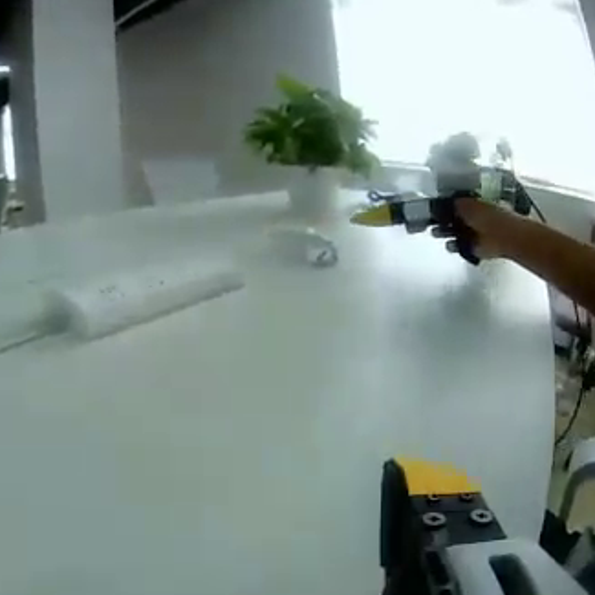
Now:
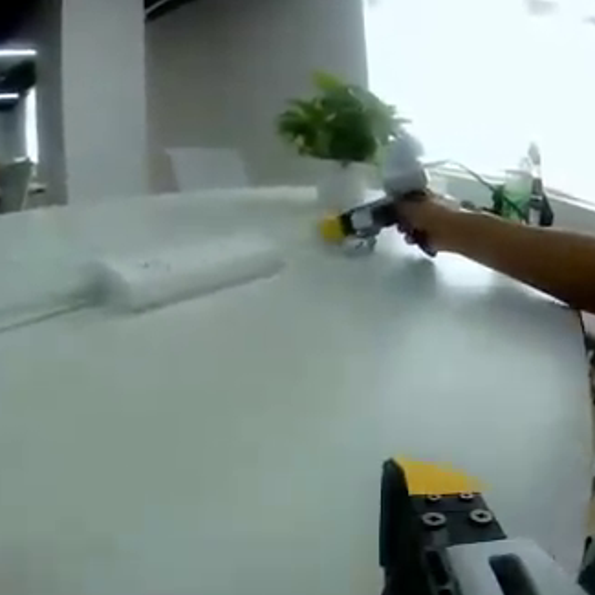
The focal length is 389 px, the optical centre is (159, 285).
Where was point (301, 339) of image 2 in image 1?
[258, 357]
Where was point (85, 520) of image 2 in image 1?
[44, 539]
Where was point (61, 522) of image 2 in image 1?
[23, 541]
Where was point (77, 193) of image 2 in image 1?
[55, 209]
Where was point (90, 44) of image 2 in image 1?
[62, 59]
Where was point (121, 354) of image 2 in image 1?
[82, 380]
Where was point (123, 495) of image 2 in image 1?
[79, 515]
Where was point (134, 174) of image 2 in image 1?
[111, 187]
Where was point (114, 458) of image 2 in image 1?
[72, 481]
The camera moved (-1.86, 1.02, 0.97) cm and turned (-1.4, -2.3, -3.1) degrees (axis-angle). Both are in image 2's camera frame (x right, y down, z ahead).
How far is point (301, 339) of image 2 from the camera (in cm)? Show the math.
Same point in image 1: (258, 357)
Lens distortion: too large to triangulate
Estimated depth ≈ 23.8 cm
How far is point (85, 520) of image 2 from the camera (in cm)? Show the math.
Same point in image 1: (44, 539)
Lens distortion: too large to triangulate
Estimated depth ≈ 11.8 cm
